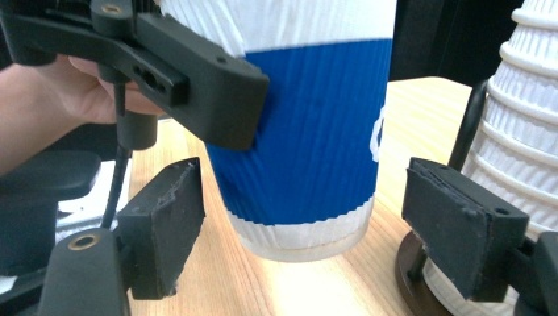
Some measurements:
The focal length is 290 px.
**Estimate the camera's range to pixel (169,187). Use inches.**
2.9 in from the camera.

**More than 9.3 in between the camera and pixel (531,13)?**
No.

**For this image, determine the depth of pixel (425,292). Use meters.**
The depth is 0.173 m.

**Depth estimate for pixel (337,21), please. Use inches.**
Estimated at 2.9 in.

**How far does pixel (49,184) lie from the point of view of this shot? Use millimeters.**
318 mm, roughly.

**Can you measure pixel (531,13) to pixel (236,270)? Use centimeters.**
Around 20.7 cm.

